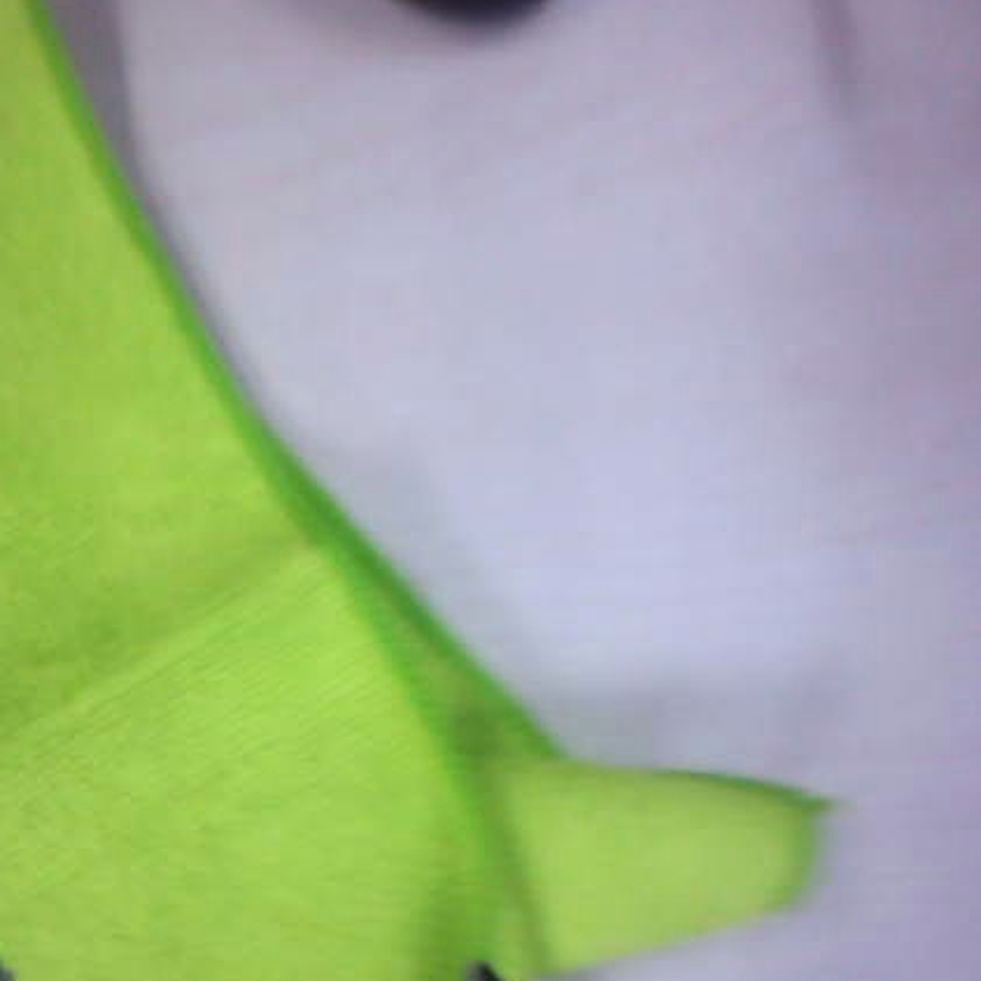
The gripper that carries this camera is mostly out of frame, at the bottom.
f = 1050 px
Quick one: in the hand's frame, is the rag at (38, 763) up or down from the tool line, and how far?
down: 39 mm
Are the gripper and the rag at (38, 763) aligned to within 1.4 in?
no
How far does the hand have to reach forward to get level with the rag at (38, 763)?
around 75 mm
